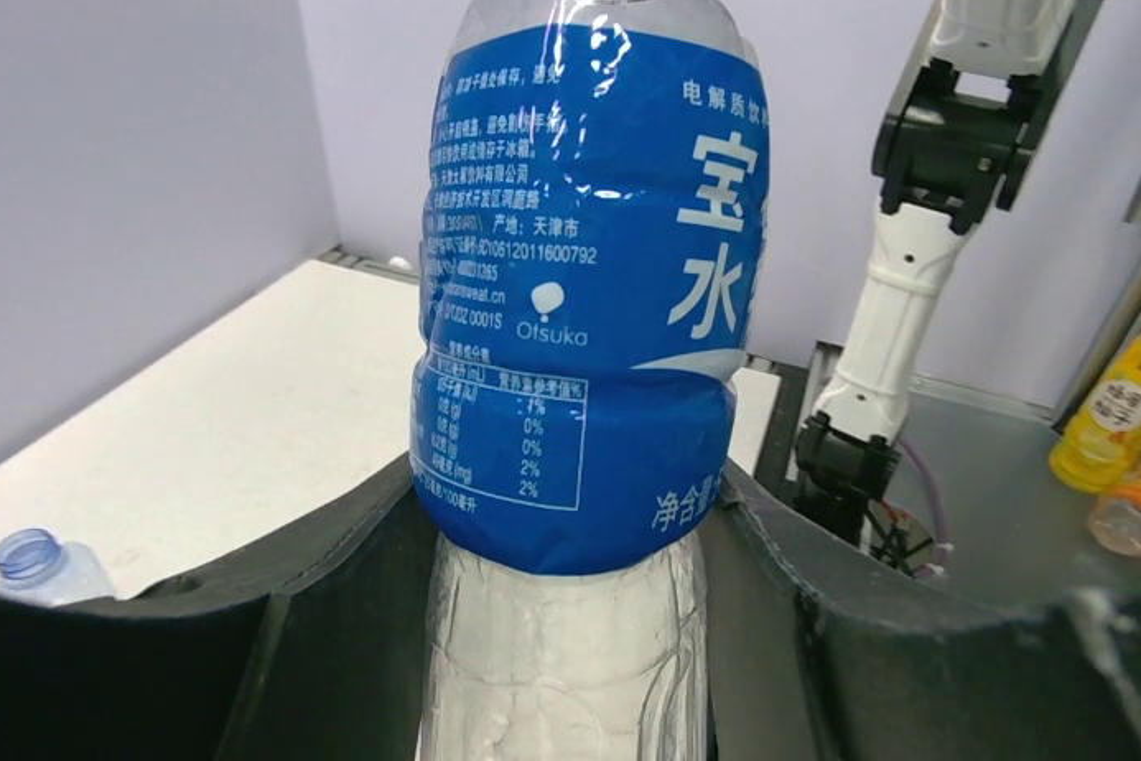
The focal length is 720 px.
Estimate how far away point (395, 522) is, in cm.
10.4
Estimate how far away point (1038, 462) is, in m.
0.78
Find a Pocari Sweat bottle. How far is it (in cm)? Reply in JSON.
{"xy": [593, 216], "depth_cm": 8.9}
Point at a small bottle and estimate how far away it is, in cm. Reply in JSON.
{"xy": [50, 570], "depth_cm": 41.8}
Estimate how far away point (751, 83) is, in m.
0.10
